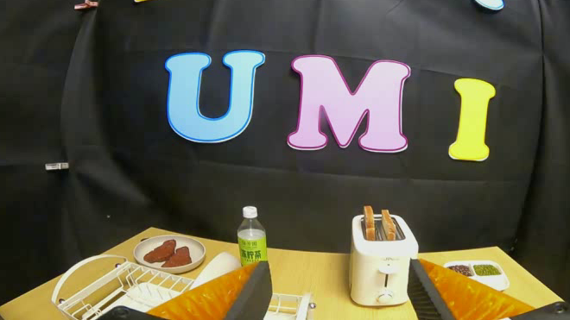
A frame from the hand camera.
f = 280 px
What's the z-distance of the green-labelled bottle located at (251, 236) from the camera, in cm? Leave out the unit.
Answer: 55.3
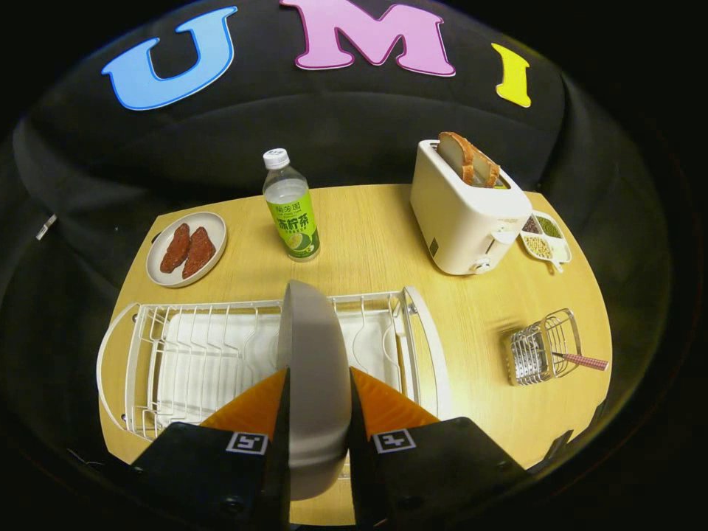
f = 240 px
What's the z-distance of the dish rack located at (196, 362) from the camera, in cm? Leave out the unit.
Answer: 27.7
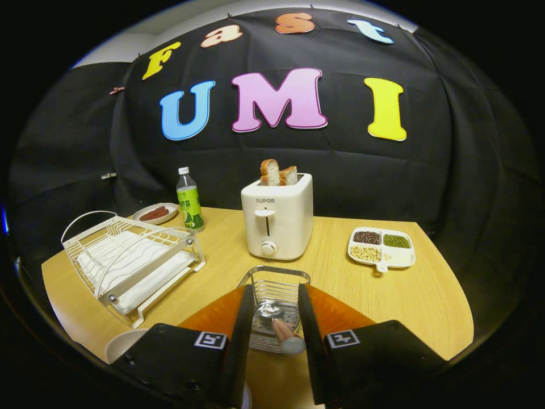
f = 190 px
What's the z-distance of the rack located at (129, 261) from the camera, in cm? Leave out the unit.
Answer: 33.6
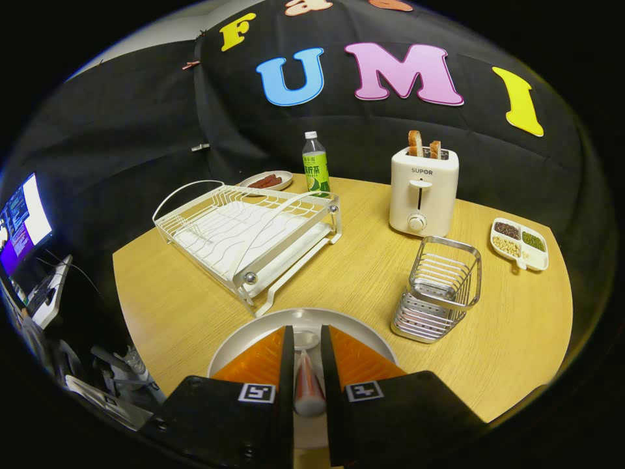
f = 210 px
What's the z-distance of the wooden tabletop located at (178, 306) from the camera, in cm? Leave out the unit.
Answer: 28.4
